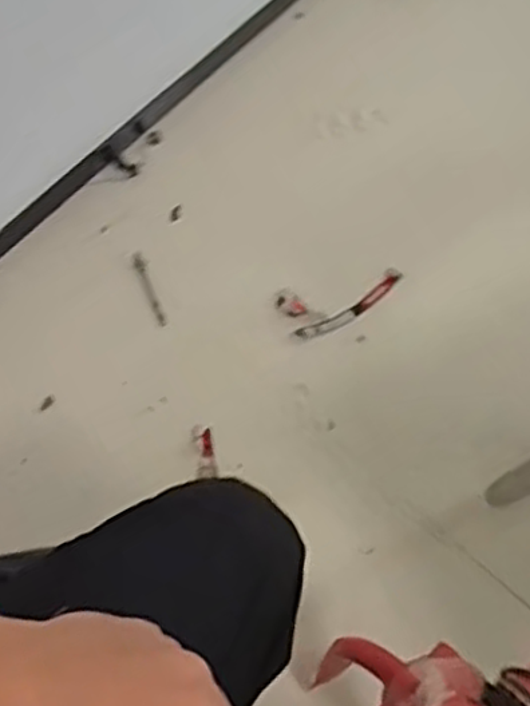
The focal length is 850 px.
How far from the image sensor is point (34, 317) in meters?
1.10

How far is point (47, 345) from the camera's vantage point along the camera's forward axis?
1091 millimetres

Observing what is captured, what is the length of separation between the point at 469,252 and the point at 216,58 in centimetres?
46.9

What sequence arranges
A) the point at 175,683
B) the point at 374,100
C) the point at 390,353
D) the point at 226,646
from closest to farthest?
1. the point at 175,683
2. the point at 226,646
3. the point at 390,353
4. the point at 374,100

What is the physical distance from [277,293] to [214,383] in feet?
0.48

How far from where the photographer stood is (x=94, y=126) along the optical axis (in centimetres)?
108.8

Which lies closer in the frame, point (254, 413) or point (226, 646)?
point (226, 646)

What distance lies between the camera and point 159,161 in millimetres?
1218

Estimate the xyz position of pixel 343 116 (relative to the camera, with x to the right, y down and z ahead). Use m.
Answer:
(0.117, -0.362, 1.306)

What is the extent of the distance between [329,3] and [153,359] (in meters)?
0.66

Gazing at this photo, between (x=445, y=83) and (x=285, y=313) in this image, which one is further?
(x=445, y=83)

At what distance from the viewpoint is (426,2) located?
4.441ft

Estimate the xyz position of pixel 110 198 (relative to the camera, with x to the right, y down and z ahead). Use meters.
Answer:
(-0.218, -0.219, 1.177)

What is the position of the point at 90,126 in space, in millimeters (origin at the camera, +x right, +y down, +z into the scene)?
(-229, -300, 1087)

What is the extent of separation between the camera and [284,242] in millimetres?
1237

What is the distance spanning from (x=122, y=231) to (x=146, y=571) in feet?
2.24

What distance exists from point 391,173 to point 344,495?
507 millimetres

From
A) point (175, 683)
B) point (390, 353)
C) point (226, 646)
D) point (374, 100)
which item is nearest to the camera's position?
point (175, 683)

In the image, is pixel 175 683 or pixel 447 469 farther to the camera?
pixel 447 469

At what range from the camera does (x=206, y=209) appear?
3.927 ft

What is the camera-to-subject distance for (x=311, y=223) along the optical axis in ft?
4.10

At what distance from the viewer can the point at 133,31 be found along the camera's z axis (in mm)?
1073

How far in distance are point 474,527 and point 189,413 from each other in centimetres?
36.4
